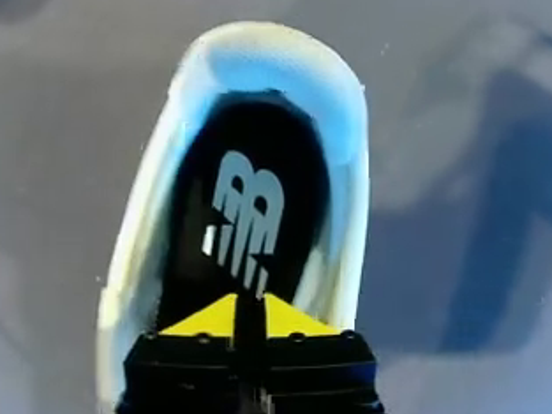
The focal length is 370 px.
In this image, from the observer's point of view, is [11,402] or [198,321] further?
[11,402]

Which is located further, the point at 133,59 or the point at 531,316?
the point at 531,316

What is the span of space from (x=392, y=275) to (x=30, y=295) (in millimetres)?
215

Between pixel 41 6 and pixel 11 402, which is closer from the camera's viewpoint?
pixel 41 6

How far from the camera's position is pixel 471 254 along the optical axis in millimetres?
201

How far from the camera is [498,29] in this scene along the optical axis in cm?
18.8

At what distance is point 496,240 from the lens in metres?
0.201

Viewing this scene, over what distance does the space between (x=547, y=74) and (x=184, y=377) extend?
0.268 m

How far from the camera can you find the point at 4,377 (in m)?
0.195

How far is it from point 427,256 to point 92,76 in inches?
8.44

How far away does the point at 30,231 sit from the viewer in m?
0.186

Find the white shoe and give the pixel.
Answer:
[124,258]

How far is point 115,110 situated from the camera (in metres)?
0.182

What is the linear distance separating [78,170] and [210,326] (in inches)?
5.57

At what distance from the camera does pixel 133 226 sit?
0.106m

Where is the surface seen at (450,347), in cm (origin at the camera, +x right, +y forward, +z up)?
(11.1, 20.7, -9.2)

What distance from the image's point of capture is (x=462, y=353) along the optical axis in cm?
20.8

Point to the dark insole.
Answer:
[256, 140]

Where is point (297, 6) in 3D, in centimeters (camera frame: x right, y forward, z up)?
(1.3, 18.1, 10.9)
